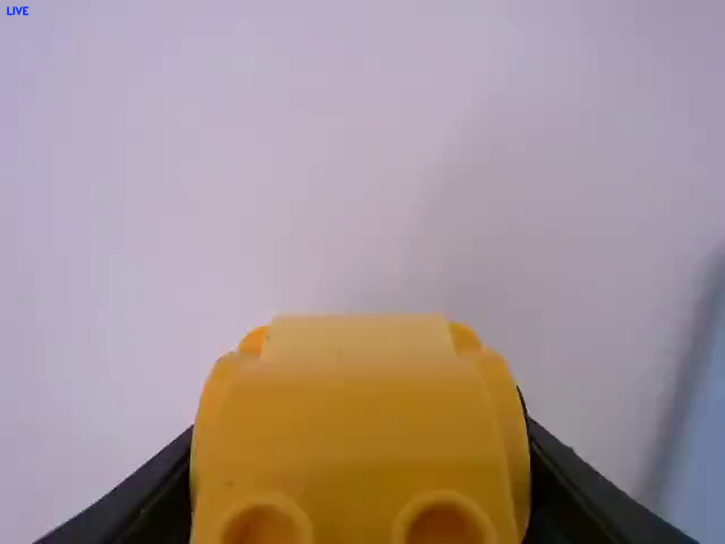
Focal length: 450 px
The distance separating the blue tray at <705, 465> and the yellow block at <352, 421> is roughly 0.20 m.
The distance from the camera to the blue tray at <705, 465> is 0.18 m.
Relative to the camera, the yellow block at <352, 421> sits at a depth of 0.06 m.
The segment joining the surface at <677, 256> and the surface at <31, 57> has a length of 0.31 m.
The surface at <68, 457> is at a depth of 0.18 m.
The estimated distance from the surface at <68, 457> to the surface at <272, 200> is 0.14 m.
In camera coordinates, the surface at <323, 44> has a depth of 0.21 m.
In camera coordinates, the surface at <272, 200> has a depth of 0.20 m.
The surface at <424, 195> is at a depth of 0.20 m.
